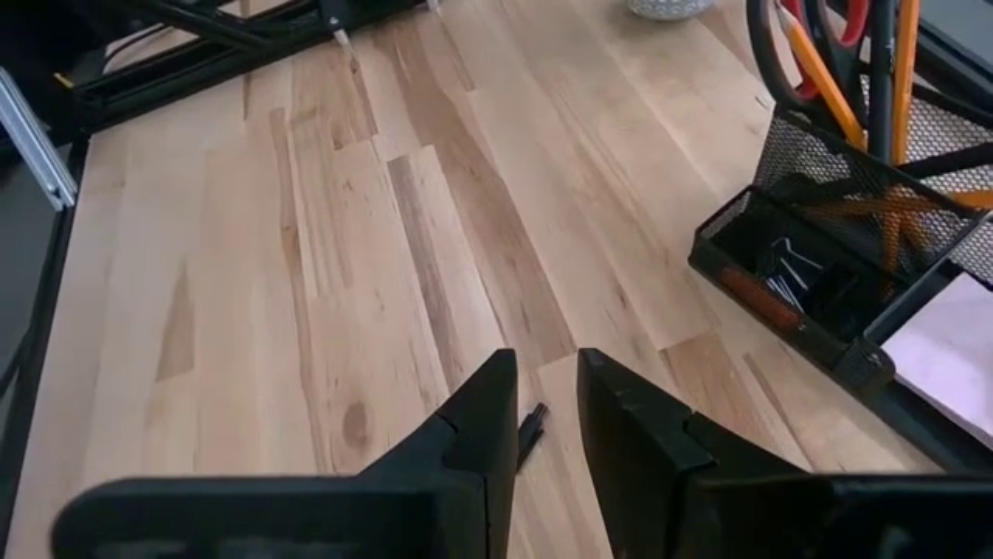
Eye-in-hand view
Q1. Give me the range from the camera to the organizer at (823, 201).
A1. Measured from the camera, the organizer is 27.4 centimeters away.

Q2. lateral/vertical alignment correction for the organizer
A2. Getting the TCP in line with the organizer takes 16.2 centimeters to the right and 0.0 centimeters up.

